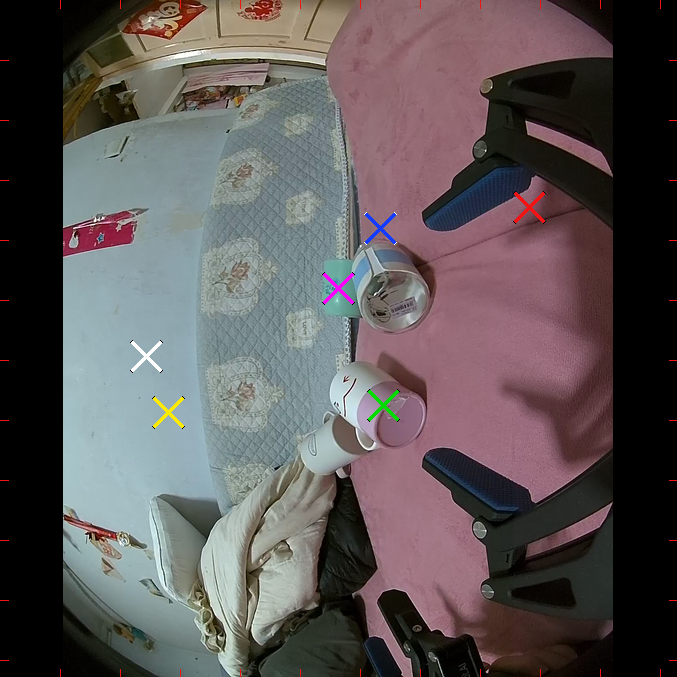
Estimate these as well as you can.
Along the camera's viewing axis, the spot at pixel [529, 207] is 6 inches out.
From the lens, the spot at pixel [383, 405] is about 9 inches away.
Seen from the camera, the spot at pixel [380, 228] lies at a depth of 15 inches.
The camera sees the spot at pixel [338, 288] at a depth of 15 inches.
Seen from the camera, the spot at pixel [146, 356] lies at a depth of 23 inches.
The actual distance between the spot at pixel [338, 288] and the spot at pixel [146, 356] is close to 24 inches.
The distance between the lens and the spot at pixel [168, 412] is 24 inches.
